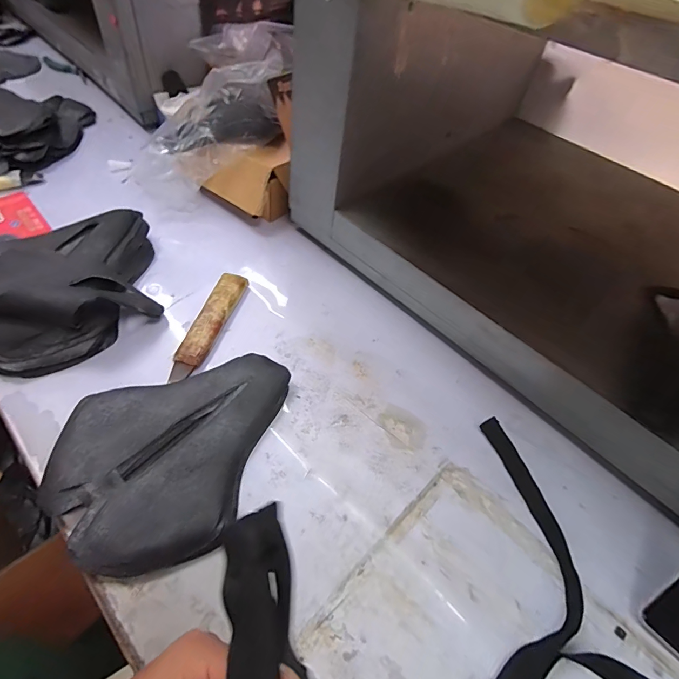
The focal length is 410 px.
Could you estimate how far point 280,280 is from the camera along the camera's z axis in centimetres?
61.5

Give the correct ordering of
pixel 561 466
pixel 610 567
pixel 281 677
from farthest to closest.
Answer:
1. pixel 561 466
2. pixel 610 567
3. pixel 281 677

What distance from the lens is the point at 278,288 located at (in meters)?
0.601

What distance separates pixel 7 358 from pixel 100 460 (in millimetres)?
179

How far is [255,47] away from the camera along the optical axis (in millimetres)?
766

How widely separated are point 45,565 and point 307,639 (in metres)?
0.468

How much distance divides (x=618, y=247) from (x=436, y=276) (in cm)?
32.5

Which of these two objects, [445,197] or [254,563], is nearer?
[254,563]

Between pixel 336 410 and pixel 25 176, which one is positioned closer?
pixel 336 410

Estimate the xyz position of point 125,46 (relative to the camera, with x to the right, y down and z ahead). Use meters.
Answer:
(-0.376, -0.514, 0.690)

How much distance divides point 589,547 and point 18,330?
660 millimetres

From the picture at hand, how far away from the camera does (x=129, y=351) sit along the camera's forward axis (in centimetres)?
50.1

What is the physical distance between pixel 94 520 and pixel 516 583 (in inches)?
15.71

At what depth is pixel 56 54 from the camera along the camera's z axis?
967mm

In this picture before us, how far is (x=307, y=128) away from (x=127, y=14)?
1.416ft

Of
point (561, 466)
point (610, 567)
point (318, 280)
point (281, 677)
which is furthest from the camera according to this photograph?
point (318, 280)

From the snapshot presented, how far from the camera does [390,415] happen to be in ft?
1.635

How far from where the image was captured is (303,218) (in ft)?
2.125

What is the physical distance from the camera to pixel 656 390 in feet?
1.423

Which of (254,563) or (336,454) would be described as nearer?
(254,563)

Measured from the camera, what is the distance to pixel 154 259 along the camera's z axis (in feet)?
1.993

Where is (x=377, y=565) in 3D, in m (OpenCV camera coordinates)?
(0.035, 0.214, 0.397)

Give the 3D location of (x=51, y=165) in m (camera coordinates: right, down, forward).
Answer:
(-0.515, -0.311, 0.699)
